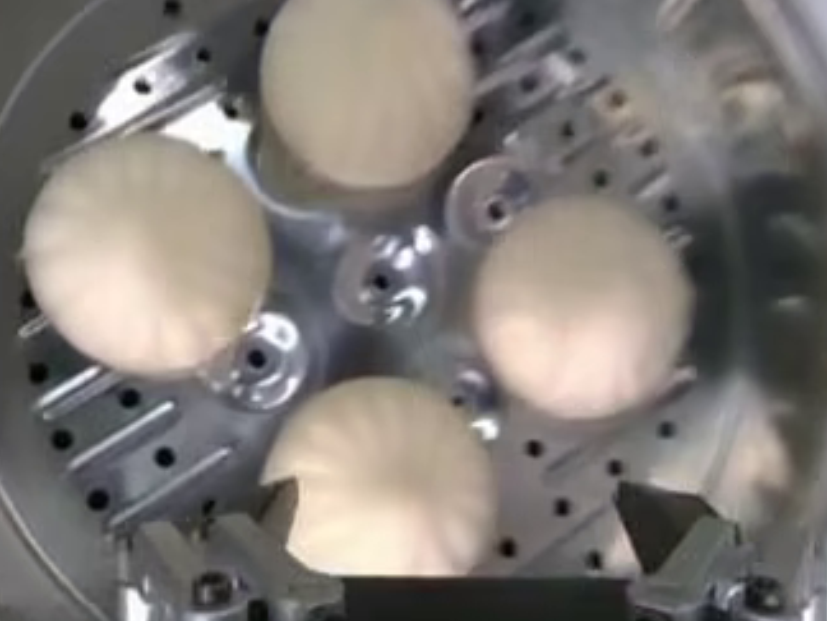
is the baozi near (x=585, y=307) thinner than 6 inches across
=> Yes
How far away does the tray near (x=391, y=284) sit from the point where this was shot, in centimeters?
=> 30.5 centimeters
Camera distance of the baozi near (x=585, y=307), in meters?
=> 0.270 meters
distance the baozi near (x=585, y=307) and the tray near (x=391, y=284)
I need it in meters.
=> 0.072 meters
